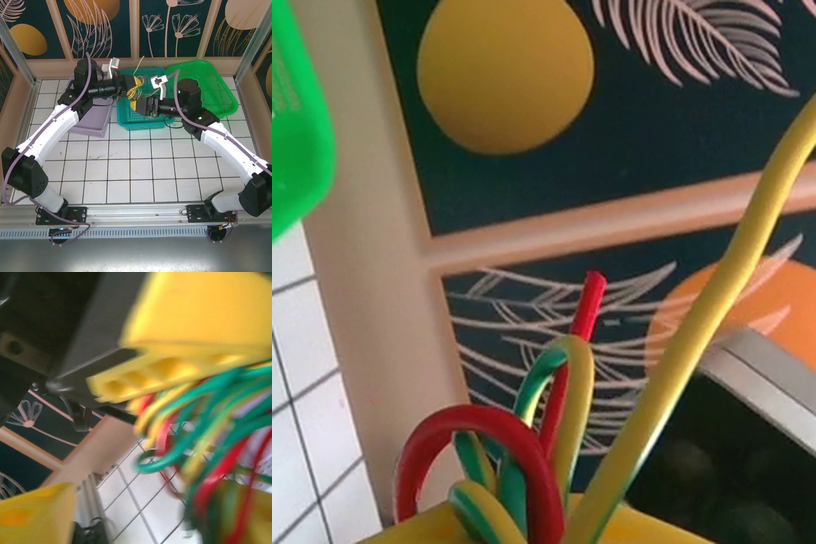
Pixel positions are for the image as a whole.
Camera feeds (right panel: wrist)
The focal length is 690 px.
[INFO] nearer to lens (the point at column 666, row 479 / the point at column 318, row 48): point at column 666, row 479
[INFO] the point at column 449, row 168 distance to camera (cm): 71.9
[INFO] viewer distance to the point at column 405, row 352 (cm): 76.5
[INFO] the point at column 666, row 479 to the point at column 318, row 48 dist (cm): 68.6
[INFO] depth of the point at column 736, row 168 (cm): 65.8
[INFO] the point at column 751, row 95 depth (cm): 64.3
